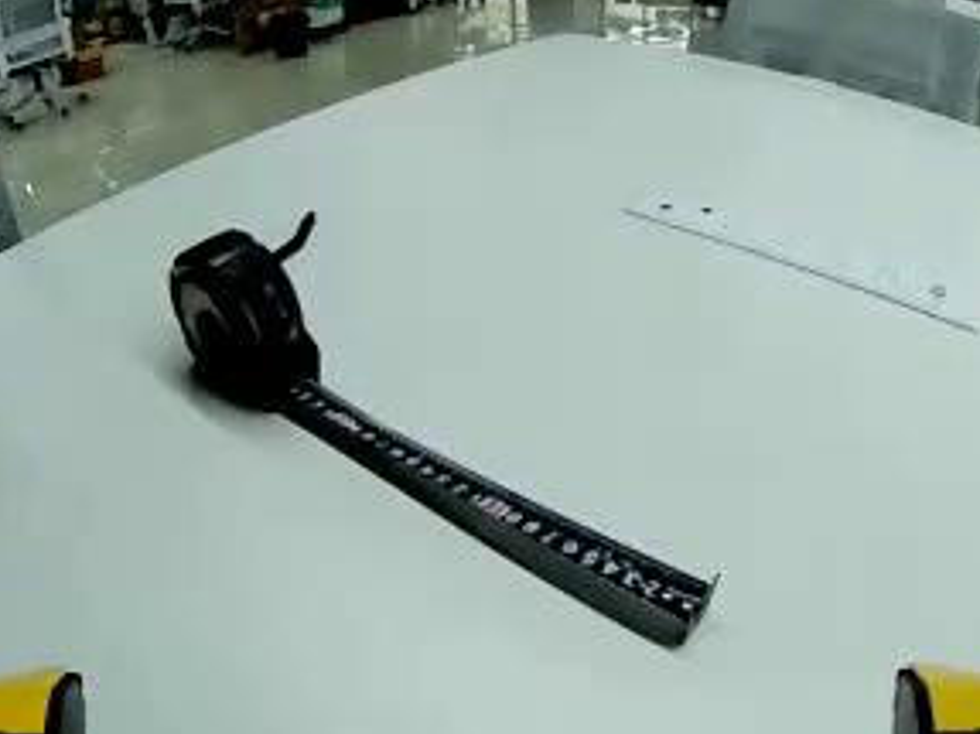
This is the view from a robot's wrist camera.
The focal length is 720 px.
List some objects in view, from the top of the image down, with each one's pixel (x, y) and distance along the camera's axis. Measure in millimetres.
clear plastic ruler: [930, 295]; 469 mm
black tape measure: [237, 308]; 356 mm

